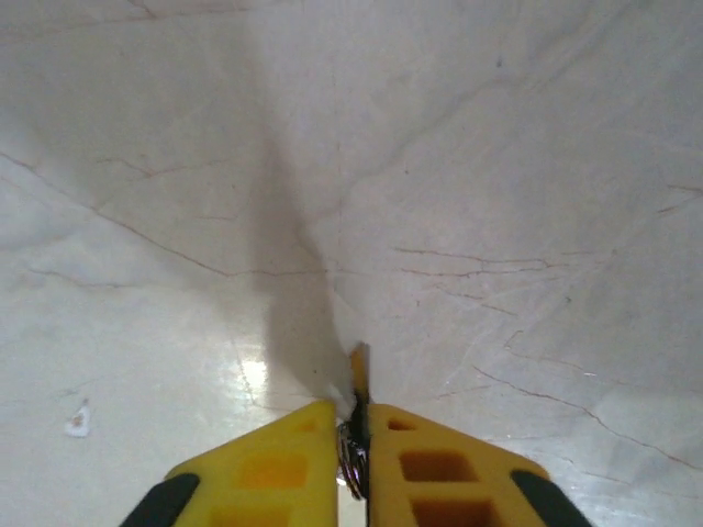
Estimate the distance from the camera to the key @ column 360, row 371.
Approximately 96 mm.

Where along the depth axis is the point at column 560, row 92, counting from the camera?
Approximately 79 mm.

camera to the table @ column 494, row 165 distance pls
Approximately 83 mm.

How far does the point at column 344, row 181 lie from the point of view of this shot?
Approximately 85 mm.

Looking at this photo, what's the depth of the point at column 64, row 80?
Approximately 82 mm.

What depth does the camera see the point at column 581, row 180 at?
Approximately 82 mm.

